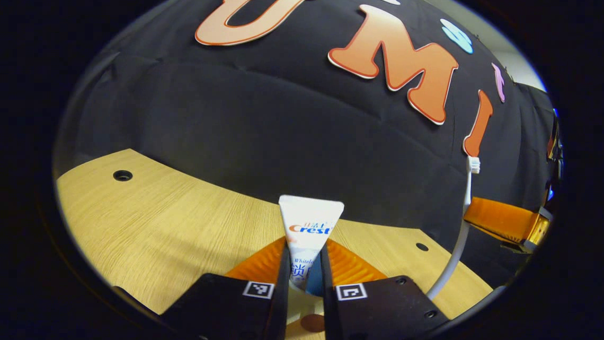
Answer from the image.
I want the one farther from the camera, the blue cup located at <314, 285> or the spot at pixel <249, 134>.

the spot at pixel <249, 134>

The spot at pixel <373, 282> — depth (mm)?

66 millimeters

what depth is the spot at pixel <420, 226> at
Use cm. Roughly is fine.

53 centimeters

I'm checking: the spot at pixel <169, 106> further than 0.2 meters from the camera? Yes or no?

yes

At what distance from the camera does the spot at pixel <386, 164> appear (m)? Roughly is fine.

0.41 meters

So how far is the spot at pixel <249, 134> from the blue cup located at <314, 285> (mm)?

347 millimeters

